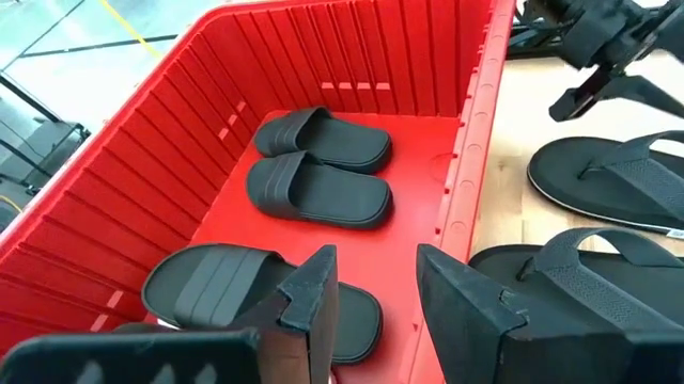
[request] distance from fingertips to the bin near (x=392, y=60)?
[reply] About 412 mm straight-line.
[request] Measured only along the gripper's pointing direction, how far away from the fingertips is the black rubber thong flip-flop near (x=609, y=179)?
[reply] The black rubber thong flip-flop near (x=609, y=179): 281 mm.
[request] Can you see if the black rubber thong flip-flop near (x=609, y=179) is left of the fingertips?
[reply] No
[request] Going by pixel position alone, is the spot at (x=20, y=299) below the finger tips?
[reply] Yes.
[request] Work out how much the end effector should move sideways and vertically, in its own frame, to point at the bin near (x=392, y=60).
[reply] Move 53 mm right and 68 mm up.
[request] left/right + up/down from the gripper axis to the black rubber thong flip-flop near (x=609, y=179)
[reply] You'd move 293 mm right and 62 mm down.
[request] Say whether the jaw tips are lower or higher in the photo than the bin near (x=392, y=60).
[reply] The jaw tips are lower in the photo.
